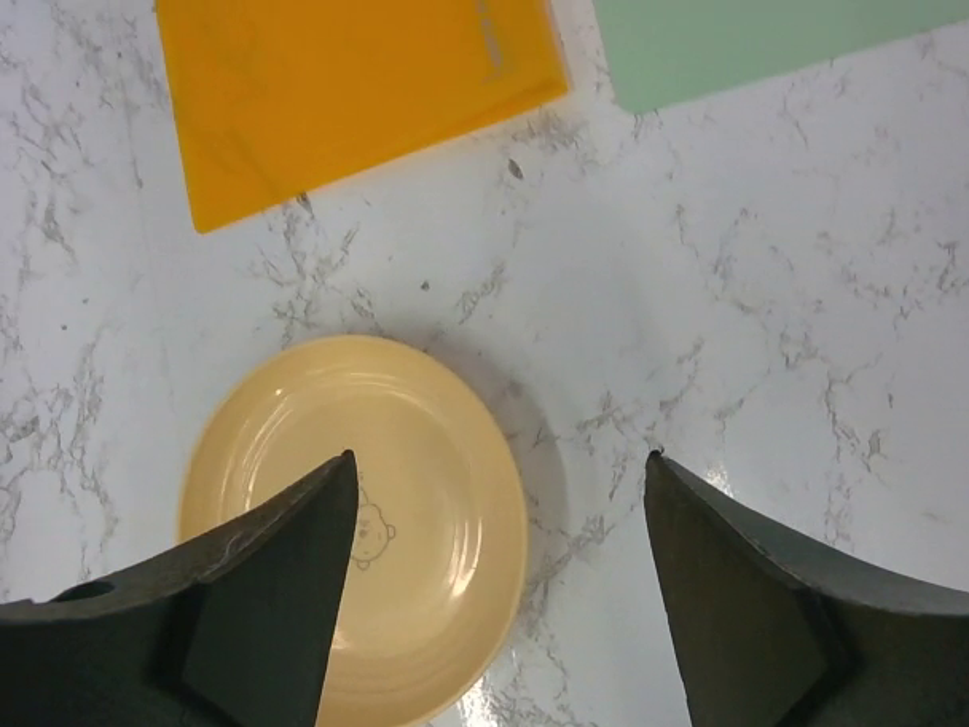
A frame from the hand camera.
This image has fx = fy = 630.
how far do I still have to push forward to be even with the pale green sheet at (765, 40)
25.7 cm.
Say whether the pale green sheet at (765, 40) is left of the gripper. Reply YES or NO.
NO.
